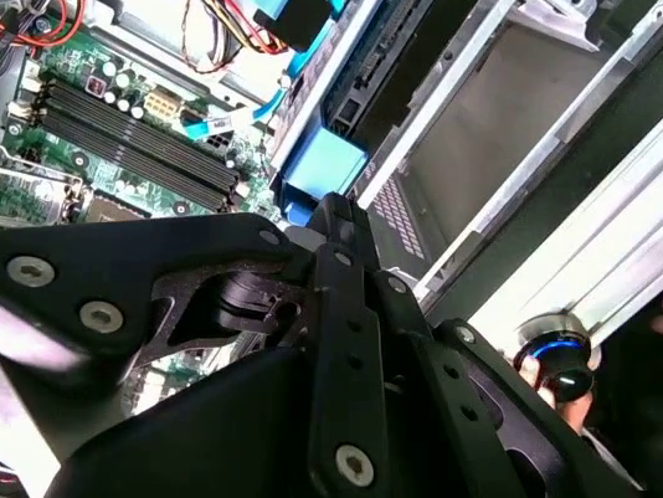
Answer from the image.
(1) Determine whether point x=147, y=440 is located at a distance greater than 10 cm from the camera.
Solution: no
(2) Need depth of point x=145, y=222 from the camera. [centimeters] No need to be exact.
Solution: 10 cm
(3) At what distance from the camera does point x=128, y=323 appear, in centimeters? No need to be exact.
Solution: 7 cm
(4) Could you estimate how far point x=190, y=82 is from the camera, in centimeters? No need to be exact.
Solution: 31 cm
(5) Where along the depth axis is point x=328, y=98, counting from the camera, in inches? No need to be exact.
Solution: 8 in
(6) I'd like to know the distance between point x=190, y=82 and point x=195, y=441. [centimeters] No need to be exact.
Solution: 29 cm
